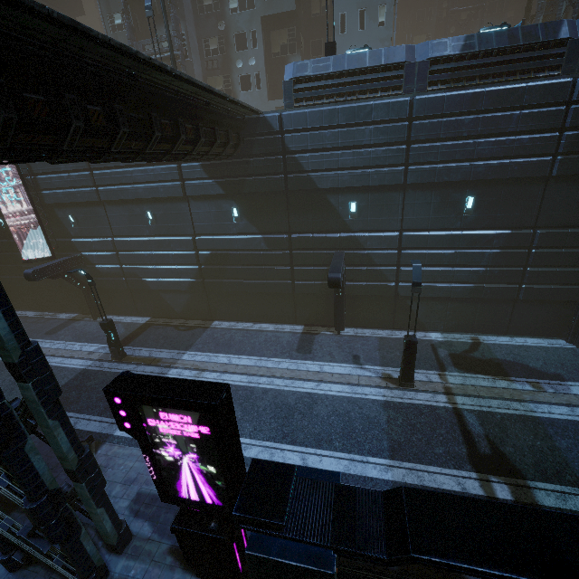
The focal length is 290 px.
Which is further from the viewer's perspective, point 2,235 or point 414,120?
point 2,235

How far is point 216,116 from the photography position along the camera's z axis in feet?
37.6

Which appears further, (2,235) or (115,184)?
(2,235)

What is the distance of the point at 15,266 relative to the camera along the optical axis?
22016 mm

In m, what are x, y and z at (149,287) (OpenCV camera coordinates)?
(-9.67, -0.16, 20.03)

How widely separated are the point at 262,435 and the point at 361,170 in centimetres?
1280

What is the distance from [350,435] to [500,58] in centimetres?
1637

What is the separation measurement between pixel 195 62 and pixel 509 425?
110ft

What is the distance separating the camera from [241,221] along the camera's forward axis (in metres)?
16.9

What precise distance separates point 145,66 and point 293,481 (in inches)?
399

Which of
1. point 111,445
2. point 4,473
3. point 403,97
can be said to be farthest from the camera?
point 403,97

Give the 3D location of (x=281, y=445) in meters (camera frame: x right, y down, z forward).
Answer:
(-0.29, 5.83, 10.82)

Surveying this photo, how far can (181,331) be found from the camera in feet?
62.6

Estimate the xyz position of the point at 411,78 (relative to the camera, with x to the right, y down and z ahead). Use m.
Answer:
(5.36, -9.30, 12.74)

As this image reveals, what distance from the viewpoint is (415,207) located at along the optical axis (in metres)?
14.6

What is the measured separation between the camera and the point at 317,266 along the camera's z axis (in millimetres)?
16875

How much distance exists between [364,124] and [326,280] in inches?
318

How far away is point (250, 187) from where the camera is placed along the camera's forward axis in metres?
15.8

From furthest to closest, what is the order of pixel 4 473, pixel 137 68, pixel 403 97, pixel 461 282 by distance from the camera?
pixel 461 282 → pixel 403 97 → pixel 137 68 → pixel 4 473

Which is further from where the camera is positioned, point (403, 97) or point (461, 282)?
point (461, 282)

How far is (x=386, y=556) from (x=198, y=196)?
1701 centimetres

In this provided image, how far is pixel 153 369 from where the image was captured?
1559 cm

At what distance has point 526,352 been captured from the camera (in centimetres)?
1473
